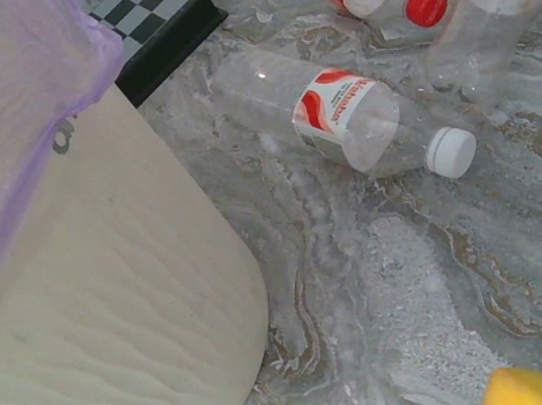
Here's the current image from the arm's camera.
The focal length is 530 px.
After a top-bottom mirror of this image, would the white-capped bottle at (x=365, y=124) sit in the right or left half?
right
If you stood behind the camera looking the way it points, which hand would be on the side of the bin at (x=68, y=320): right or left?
left
